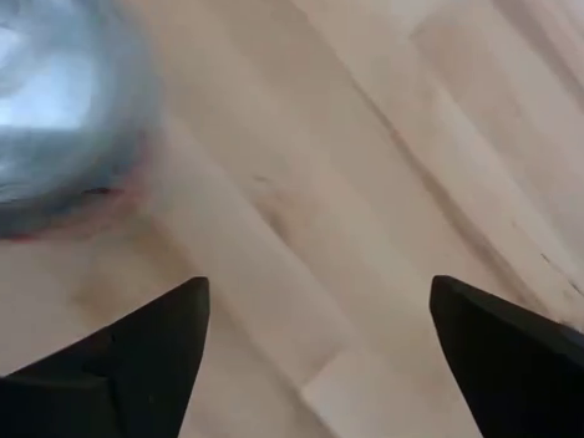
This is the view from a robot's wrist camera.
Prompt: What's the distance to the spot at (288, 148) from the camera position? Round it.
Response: 21 centimetres

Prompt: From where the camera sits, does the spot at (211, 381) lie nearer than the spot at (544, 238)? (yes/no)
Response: yes

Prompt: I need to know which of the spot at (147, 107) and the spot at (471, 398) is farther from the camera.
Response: the spot at (147, 107)

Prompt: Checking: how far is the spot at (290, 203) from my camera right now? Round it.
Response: 21 centimetres

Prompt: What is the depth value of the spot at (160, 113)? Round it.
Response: 20 centimetres

